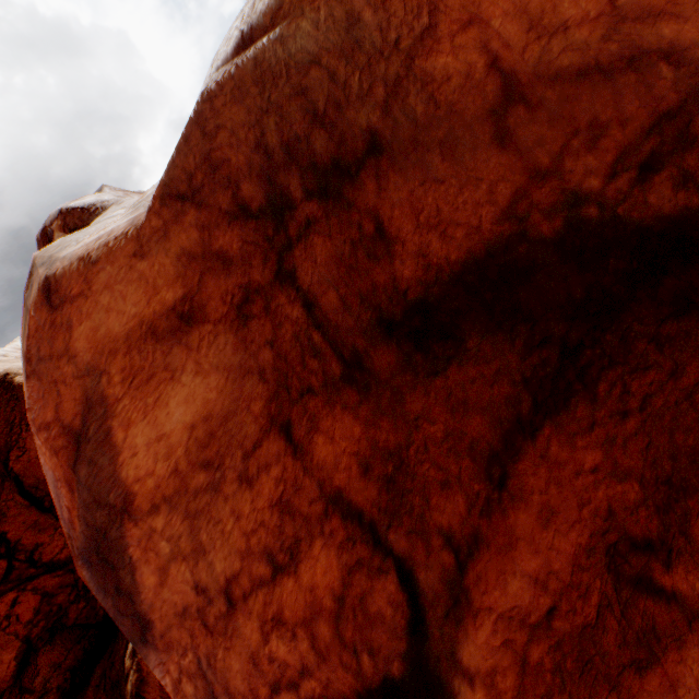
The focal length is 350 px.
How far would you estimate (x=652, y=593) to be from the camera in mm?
1357

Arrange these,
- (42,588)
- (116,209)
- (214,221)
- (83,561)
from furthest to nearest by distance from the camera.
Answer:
(42,588), (116,209), (83,561), (214,221)

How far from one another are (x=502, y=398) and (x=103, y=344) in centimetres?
356

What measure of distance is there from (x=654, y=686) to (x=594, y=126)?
7.24ft

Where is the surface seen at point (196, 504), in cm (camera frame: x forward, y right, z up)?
(299, -131, -132)

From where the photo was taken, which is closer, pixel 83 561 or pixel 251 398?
pixel 251 398

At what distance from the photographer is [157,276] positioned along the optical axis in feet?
10.7

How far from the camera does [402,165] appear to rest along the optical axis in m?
1.92

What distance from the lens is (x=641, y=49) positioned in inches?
54.4

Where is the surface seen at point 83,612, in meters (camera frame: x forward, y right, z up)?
(11.59, -8.82, -8.71)

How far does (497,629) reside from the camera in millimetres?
1625

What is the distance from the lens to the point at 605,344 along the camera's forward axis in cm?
154

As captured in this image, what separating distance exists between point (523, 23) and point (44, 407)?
4928mm

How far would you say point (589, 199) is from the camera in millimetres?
1553

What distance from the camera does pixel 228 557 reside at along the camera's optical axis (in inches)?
106

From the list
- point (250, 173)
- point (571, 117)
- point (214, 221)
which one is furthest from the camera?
point (214, 221)

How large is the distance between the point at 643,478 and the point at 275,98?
9.34 feet

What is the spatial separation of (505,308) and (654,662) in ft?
4.86

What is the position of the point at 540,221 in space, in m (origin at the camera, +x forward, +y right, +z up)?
(1.65, 0.90, 0.61)

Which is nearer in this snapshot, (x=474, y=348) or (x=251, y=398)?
(x=474, y=348)

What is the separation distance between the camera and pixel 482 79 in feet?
5.44

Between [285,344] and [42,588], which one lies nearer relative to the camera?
[285,344]

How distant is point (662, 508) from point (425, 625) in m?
1.25
